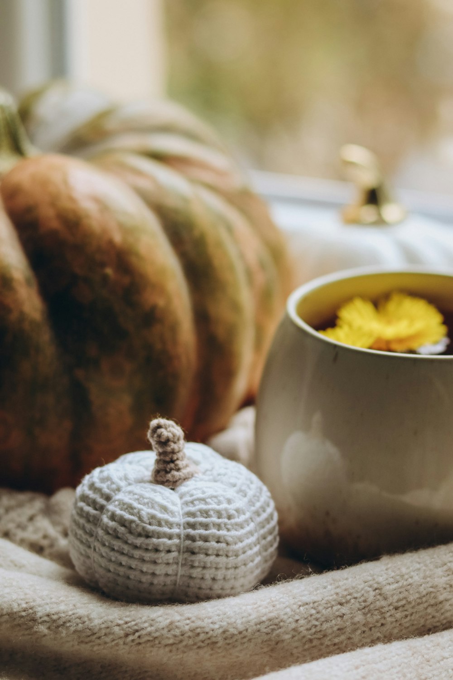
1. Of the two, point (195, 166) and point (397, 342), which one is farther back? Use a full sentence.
From the camera's viewpoint, the farther of point (195, 166) and point (397, 342) is point (195, 166).
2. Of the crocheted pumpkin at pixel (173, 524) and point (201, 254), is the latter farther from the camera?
Yes.
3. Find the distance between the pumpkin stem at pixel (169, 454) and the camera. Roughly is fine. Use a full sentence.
The pumpkin stem at pixel (169, 454) is at a depth of 39 cm.
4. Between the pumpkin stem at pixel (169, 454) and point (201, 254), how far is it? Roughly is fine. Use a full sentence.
Taking depth into account, point (201, 254) and the pumpkin stem at pixel (169, 454) are 15 cm apart.
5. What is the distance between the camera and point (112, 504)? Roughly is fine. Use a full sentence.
Relative to the camera, point (112, 504) sits at a depth of 39 cm.
